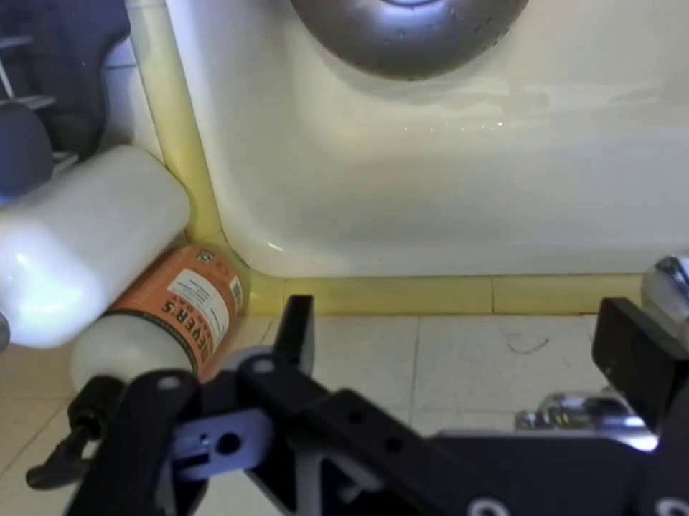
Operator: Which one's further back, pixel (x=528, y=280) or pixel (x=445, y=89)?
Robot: pixel (x=445, y=89)
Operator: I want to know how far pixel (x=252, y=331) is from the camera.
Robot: 0.381 metres
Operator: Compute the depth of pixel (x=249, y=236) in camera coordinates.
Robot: 0.394 metres
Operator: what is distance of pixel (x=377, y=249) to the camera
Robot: 0.387 metres
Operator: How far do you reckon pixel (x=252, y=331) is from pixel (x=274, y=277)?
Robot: 0.046 metres
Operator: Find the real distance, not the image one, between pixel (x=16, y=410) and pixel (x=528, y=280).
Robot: 0.345 metres
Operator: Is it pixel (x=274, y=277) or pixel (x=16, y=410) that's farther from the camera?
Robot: pixel (x=274, y=277)
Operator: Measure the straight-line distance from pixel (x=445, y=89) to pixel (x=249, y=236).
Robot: 0.223 metres
